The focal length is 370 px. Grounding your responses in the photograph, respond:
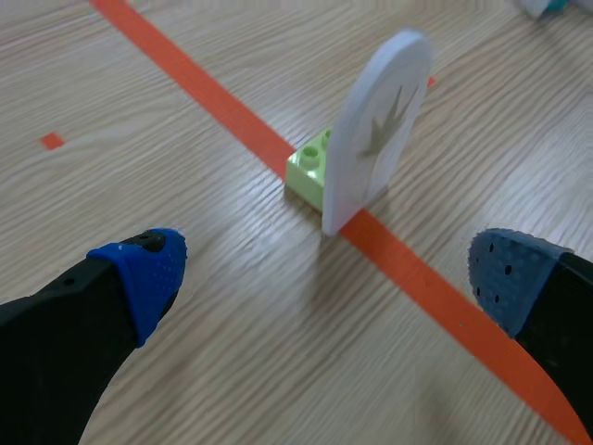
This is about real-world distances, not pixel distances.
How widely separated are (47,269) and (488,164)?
225mm

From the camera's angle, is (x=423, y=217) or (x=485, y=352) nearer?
(x=485, y=352)

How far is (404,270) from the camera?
0.558 ft

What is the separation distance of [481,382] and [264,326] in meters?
0.094

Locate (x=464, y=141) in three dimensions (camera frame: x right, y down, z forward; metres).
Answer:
(0.095, -0.050, 0.208)

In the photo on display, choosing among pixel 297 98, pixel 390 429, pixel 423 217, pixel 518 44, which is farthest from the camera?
pixel 518 44

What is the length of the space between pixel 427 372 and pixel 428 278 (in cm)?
4.2

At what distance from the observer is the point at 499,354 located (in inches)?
6.20

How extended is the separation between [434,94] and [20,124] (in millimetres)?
228

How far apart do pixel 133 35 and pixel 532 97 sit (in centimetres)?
25.1

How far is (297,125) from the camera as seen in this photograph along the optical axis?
0.200 meters

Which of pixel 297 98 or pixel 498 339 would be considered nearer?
pixel 498 339

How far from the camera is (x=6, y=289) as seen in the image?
148 millimetres

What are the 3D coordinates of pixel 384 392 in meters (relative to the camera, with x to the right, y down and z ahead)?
(0.034, 0.066, 0.146)

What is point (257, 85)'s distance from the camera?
0.685 feet

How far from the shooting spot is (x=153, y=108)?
0.194 m

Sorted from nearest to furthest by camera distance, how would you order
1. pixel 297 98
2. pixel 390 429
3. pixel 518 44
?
pixel 390 429, pixel 297 98, pixel 518 44

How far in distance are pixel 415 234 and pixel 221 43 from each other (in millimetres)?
161

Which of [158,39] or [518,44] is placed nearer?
[158,39]

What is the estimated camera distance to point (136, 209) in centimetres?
16.9

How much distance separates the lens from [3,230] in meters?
0.158

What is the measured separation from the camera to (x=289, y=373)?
14.6 centimetres

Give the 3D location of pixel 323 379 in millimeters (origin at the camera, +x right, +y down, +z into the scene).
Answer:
(10, 61, 146)
